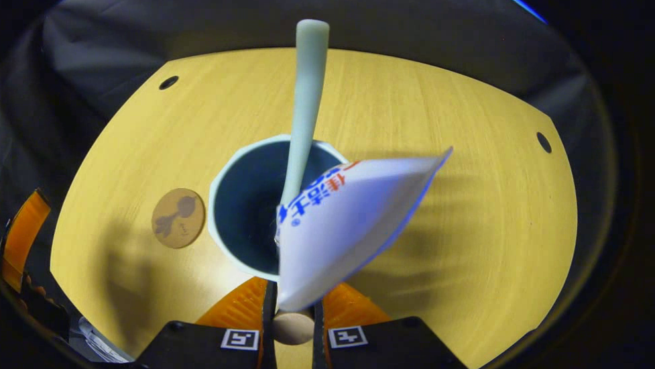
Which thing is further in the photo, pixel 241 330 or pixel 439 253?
pixel 439 253

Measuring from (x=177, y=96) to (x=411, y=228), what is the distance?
42.6 cm

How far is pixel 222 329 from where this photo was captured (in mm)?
61

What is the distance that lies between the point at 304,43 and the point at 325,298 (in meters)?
0.138

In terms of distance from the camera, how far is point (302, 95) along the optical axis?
90 mm

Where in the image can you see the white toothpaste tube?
[344,222]

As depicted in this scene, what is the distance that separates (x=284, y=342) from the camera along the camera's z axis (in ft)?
0.251

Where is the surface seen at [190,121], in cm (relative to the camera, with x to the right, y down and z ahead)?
(-20.1, -10.8, 25.9)

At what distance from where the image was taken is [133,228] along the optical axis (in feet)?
0.617

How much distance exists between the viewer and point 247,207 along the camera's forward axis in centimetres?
14.4

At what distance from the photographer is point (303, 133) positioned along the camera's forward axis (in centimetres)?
10.3

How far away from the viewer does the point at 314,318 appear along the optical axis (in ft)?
0.276

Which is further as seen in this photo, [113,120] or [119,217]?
[113,120]

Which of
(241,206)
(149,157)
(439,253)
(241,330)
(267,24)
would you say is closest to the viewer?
(241,330)

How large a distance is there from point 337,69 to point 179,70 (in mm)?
355

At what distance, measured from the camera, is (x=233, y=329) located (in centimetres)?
6.3

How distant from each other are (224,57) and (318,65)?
0.406m

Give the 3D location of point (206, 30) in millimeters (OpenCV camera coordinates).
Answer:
(-260, -410, 313)

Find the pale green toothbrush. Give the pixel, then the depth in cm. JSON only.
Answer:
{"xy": [308, 102], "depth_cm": 9.2}
